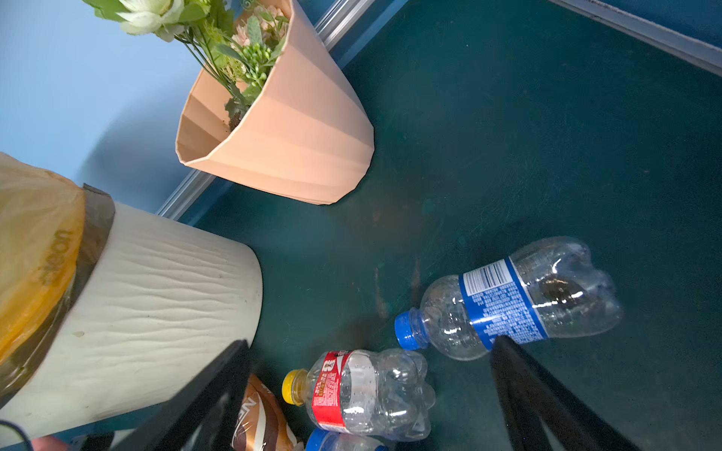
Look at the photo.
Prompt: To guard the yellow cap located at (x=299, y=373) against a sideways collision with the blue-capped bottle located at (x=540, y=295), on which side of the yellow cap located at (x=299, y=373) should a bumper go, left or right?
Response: right

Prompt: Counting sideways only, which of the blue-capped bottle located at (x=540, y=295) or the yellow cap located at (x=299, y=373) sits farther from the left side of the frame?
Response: the blue-capped bottle

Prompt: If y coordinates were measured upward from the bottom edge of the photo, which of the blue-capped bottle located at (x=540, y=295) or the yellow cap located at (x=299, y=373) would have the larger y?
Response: the blue-capped bottle

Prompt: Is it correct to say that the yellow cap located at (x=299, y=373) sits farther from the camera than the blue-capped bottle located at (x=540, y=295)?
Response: yes

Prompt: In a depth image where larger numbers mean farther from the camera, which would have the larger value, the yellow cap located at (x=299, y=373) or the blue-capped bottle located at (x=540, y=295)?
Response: the yellow cap

